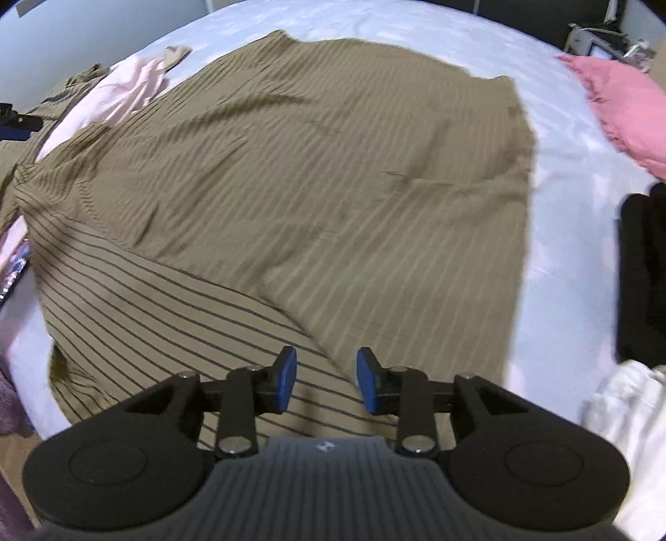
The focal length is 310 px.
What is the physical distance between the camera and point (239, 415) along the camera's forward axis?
0.222ft

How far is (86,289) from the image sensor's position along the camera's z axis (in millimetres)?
254

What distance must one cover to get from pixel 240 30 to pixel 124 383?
88.2 cm

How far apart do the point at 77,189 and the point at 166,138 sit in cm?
16.1

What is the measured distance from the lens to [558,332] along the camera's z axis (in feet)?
0.751

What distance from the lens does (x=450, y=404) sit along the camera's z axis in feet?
0.279

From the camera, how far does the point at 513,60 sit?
54.1 cm

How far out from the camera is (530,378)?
0.695ft

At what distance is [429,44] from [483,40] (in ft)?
0.782

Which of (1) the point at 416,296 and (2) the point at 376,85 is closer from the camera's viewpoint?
(1) the point at 416,296

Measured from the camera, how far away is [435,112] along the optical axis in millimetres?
383

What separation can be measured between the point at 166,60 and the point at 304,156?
21.34 inches

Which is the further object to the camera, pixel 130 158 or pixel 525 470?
pixel 130 158

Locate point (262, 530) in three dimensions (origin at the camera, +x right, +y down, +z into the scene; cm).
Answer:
(-1.0, 3.7, 3.4)

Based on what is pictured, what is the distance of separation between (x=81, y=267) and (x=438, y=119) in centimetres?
48.9

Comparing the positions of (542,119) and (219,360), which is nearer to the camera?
(219,360)

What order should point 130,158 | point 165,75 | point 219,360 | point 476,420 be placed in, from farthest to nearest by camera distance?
point 165,75 > point 130,158 > point 219,360 > point 476,420

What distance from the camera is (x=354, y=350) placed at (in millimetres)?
228

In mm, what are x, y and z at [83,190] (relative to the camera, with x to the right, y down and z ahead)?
(-359, -128, 330)

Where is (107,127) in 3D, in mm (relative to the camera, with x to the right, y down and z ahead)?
(-366, -247, 364)

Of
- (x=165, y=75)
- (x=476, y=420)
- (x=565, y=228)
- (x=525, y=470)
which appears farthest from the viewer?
(x=165, y=75)

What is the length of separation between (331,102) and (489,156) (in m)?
0.228

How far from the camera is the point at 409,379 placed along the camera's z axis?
90mm
